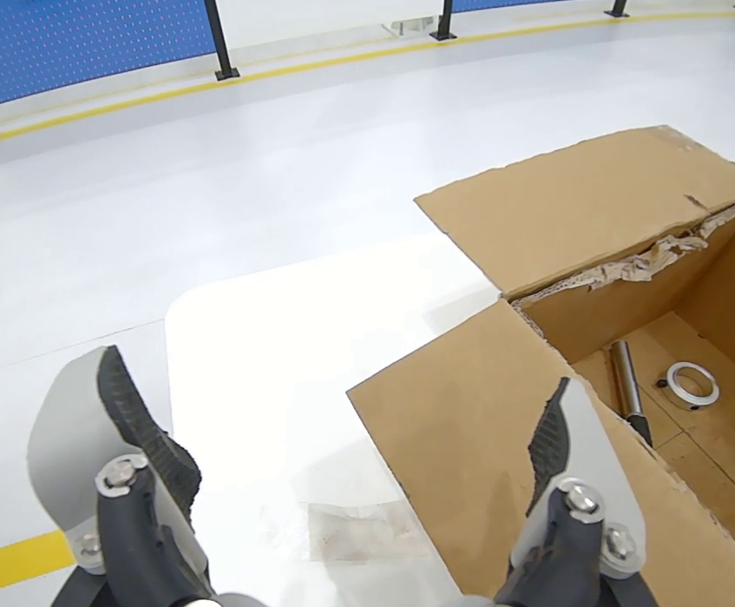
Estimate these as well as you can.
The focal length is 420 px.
Operator: What is the Euclidean distance between pixel (33, 44) and the rod at (625, 381) in cm?
Robot: 297.3 cm
Operator: How far is pixel (291, 396) away from pixel (337, 457) in cm?
Robot: 8.0 cm
Operator: Compute the depth of the rod at (625, 381) in camera coordinates. (in cm)
Robot: 40.8 cm
Operator: How far does pixel (31, 56) sit from pixel (286, 155) in cm?
Robot: 153.3 cm
Operator: Which is closer: pixel (311, 555), pixel (337, 457)?
Robot: pixel (311, 555)
